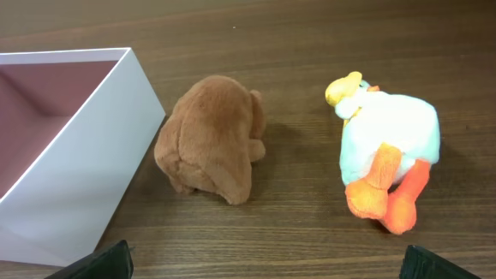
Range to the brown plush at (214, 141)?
Roughly 21.4 cm
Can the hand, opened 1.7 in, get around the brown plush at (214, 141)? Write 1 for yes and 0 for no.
0
